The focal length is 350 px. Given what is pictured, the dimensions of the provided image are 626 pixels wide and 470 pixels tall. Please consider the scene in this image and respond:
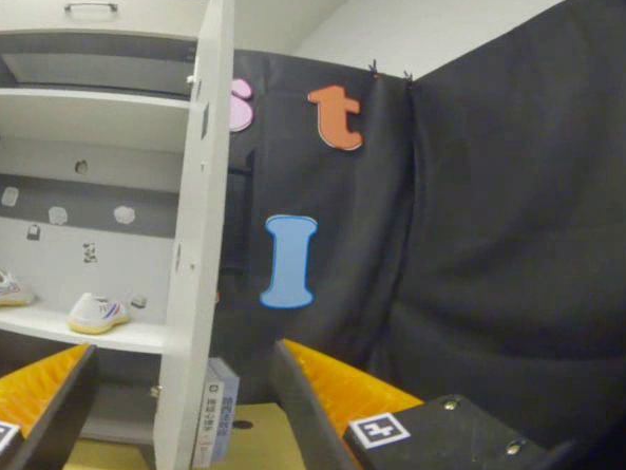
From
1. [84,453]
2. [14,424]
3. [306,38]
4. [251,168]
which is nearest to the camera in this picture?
[14,424]

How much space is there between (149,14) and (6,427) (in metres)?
0.72

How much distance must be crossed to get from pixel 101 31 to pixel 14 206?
50.9cm

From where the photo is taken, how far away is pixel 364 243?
1.11 meters

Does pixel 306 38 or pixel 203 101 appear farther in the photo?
pixel 306 38

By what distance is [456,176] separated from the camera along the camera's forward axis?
41.75 inches

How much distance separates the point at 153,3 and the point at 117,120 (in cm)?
29.9

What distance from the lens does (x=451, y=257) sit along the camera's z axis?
1034mm

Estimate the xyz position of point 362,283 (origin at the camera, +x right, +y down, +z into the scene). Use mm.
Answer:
(171, 178, 1103)

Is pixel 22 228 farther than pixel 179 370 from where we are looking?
Yes

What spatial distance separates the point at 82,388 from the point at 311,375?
92 mm

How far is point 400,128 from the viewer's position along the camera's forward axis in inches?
47.73

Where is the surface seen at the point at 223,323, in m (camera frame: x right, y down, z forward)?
(-0.250, 0.303, 0.952)

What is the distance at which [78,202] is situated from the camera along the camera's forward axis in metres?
0.63

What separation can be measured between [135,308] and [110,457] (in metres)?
0.41

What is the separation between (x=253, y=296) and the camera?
3.242 ft

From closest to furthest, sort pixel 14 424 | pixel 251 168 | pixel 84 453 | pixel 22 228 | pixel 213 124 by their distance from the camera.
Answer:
pixel 14 424 < pixel 213 124 < pixel 84 453 < pixel 22 228 < pixel 251 168

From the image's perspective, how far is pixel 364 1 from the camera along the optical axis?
63.02 inches

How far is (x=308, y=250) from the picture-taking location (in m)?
1.06

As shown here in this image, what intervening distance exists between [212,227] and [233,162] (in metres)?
0.81

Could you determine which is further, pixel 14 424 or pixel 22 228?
pixel 22 228

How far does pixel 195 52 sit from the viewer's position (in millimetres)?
550

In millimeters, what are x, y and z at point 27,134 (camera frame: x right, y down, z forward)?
(-655, -272, 551)
